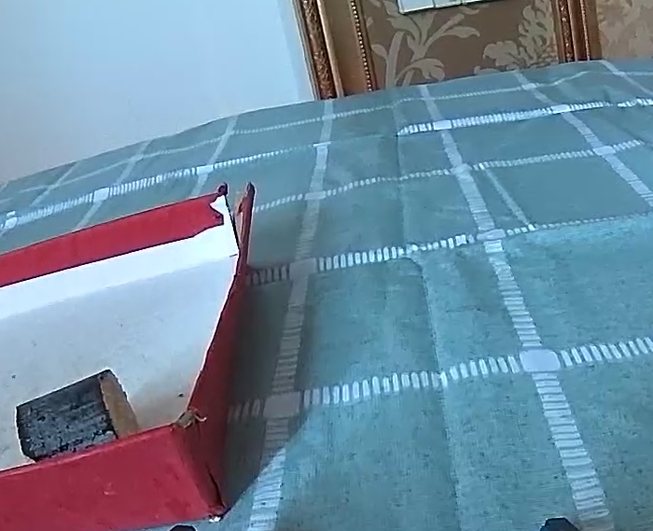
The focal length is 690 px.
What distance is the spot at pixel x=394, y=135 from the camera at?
The distance between the lens and the spot at pixel x=394, y=135 is 50.5 cm.
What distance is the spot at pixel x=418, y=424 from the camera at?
The distance between the lens and the spot at pixel x=418, y=424 is 20.9 cm.
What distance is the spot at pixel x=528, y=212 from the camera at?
The distance between the lens and the spot at pixel x=528, y=212 is 33.6 cm.
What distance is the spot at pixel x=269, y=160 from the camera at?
The distance between the lens and the spot at pixel x=269, y=160 is 52.0 cm.
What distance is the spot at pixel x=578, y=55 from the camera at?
The distance between the lens and the spot at pixel x=578, y=55 is 94.2 cm.
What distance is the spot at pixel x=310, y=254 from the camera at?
The distance between the lens and the spot at pixel x=310, y=254 is 34.4 cm.
